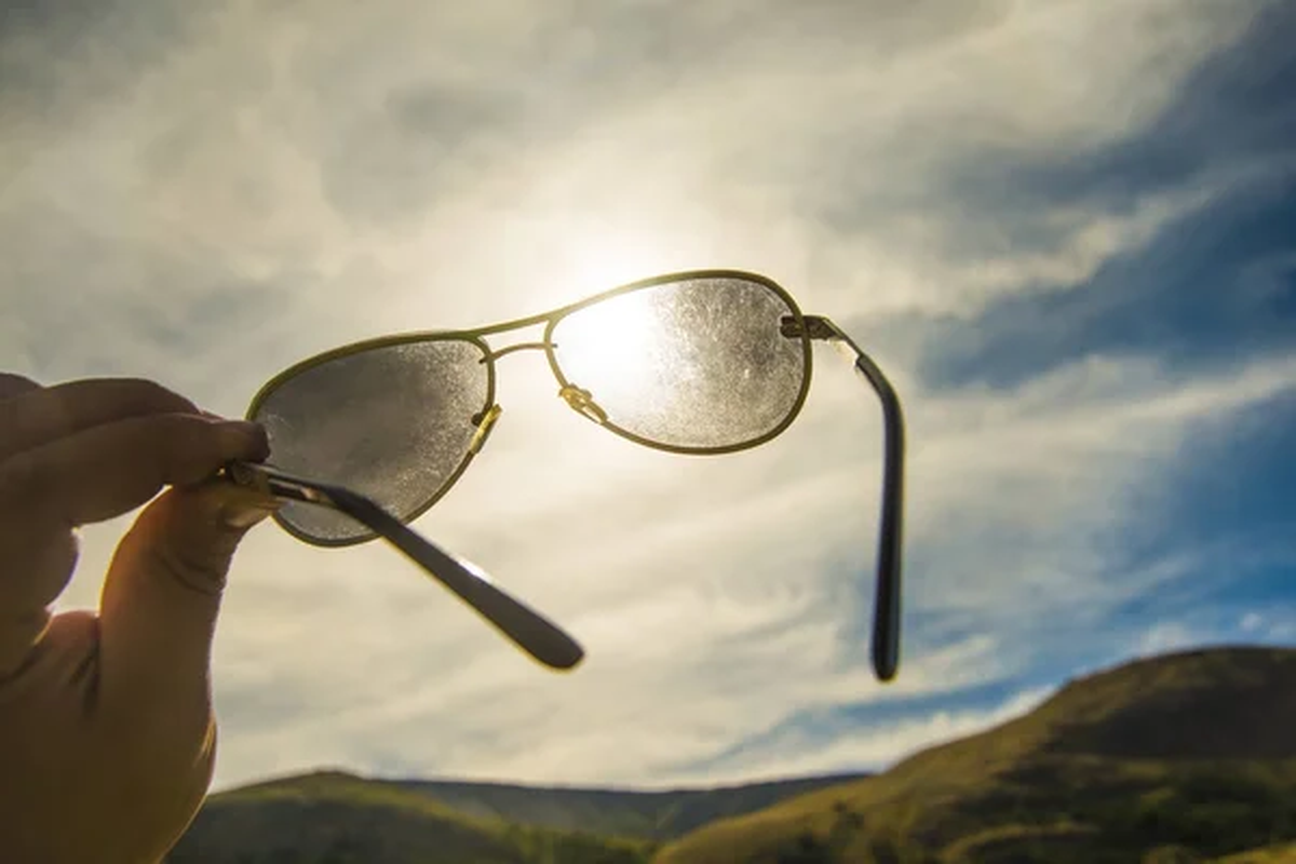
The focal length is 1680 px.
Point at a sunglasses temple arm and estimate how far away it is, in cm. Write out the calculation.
Location: (430, 562)
Edges: (236, 463), (582, 657)
Span in the image = √((582 - 236)² + (657 - 463)²) = 397 px
Physical span ≈ 8.1 cm
Distance from the camera = focal length × physical span / span in the image = 1680 × 8.1 / 397 = 34.3 cm
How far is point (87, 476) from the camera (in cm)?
37.3
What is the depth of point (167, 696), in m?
0.40
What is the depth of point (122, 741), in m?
0.39
